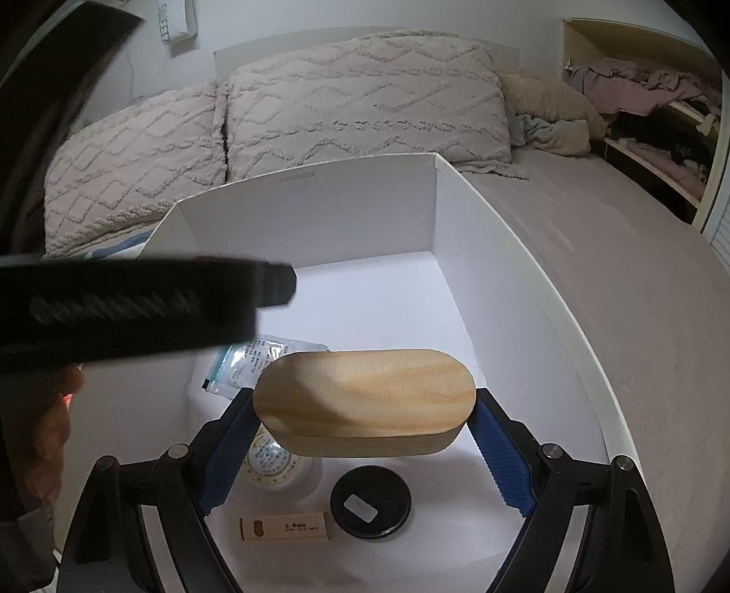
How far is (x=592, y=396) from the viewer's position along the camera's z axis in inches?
3.34

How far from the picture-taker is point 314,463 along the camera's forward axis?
17.1 cm

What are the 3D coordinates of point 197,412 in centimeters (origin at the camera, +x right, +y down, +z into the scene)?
(-14.2, 9.6, 19.9)

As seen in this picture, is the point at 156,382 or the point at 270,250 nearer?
the point at 156,382

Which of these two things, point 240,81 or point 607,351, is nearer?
point 607,351

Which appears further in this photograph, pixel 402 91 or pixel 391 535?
pixel 402 91

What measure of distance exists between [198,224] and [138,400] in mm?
183

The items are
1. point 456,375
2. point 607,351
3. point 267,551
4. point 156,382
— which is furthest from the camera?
point 607,351

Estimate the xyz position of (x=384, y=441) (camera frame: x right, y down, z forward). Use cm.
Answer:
(0.7, 4.9, 9.0)

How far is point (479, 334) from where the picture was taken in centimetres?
21.3

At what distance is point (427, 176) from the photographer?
25.3 centimetres

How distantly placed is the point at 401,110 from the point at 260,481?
25.52 inches

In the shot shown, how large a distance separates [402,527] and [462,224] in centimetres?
22.1

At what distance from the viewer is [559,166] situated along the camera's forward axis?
60.3 cm

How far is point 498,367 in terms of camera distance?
0.590ft

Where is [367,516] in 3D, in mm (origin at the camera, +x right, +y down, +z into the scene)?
(1, 125, 130)

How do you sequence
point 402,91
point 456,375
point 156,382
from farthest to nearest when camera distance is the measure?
point 402,91
point 156,382
point 456,375

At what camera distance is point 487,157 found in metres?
0.552

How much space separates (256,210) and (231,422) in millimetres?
225

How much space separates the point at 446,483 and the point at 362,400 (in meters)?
0.116

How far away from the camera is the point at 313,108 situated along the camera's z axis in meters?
0.513

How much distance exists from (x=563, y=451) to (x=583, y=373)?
0.047 meters

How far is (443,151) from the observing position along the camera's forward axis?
53.6 centimetres
